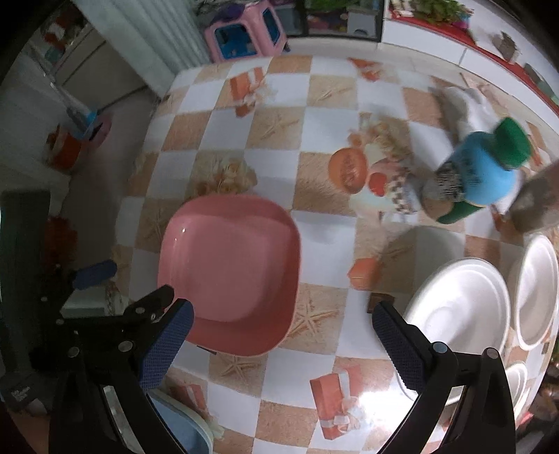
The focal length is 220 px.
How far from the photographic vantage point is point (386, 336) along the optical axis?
0.089 m

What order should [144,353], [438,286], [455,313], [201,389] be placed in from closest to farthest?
[144,353] → [438,286] → [455,313] → [201,389]

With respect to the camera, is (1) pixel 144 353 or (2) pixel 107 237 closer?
(1) pixel 144 353

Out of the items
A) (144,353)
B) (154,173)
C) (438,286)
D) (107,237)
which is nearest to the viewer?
(144,353)

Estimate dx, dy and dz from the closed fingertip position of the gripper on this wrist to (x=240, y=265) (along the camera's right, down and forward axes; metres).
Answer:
(-0.040, -0.011, 0.069)

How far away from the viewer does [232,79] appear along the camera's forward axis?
0.791 feet

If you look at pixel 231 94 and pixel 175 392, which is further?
pixel 231 94

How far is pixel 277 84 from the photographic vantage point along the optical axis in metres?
0.227

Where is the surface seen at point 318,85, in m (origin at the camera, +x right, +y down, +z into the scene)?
(0.046, -0.193, 0.217)

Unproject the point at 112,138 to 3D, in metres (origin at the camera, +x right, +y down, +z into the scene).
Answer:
(-1.263, -0.747, 1.108)

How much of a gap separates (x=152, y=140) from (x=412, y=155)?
332mm

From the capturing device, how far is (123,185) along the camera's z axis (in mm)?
970

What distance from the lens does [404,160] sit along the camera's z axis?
186mm

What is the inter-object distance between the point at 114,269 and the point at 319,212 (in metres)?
0.214

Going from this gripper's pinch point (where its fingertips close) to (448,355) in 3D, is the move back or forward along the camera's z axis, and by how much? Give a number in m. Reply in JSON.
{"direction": "back", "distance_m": 0.073}

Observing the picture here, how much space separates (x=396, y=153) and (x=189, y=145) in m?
0.239

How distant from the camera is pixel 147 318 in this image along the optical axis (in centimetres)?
11.1

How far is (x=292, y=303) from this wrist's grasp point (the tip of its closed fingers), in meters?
0.042

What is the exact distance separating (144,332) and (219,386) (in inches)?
6.19

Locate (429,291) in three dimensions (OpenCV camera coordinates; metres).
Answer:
(0.106, 0.038, 0.126)

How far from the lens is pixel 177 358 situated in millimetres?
194

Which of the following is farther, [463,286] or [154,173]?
[154,173]

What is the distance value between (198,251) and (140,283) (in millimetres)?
92

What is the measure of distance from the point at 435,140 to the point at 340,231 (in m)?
0.163

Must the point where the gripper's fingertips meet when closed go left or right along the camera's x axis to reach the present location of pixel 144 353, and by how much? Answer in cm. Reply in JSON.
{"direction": "left", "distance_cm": 5.4}

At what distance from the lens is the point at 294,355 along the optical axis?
176mm

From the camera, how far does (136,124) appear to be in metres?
1.058
